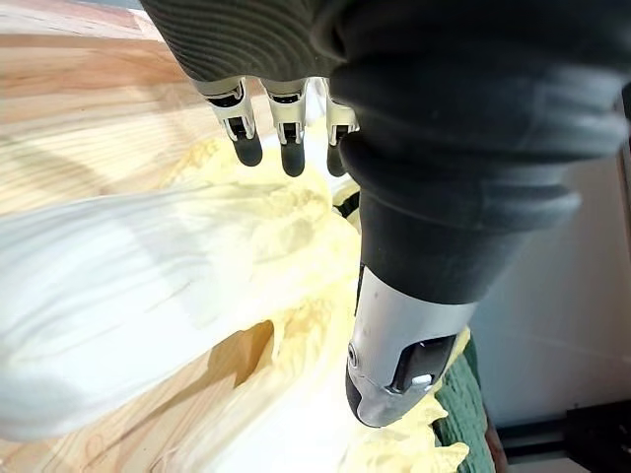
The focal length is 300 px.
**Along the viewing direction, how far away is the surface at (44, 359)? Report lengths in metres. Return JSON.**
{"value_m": 0.075}

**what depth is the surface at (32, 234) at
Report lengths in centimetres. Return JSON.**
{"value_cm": 8.2}

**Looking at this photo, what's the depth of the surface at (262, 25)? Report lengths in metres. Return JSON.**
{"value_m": 0.066}

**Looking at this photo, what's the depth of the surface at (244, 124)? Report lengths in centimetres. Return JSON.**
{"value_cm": 14.6}

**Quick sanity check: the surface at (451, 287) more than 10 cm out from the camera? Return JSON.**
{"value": false}

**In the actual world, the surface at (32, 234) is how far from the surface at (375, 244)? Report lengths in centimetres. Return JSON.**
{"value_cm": 9.3}

